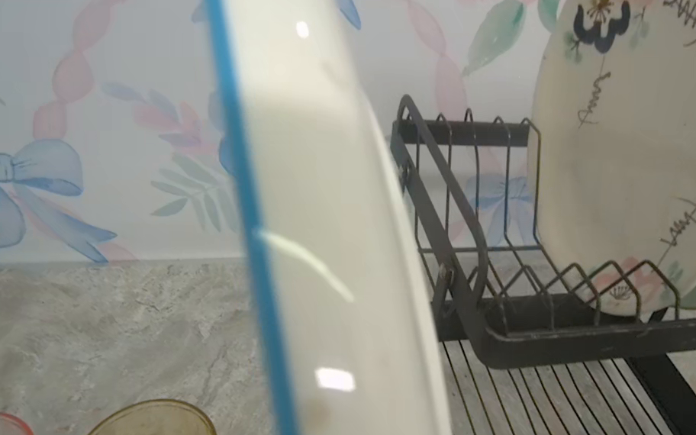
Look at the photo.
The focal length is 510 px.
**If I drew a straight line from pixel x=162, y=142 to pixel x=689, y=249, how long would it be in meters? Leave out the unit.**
0.507

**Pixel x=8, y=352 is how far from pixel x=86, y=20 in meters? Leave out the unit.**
0.289

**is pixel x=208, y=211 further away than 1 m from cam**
no

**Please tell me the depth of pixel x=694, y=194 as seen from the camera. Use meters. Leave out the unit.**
0.229

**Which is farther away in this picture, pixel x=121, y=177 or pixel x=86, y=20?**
pixel x=121, y=177

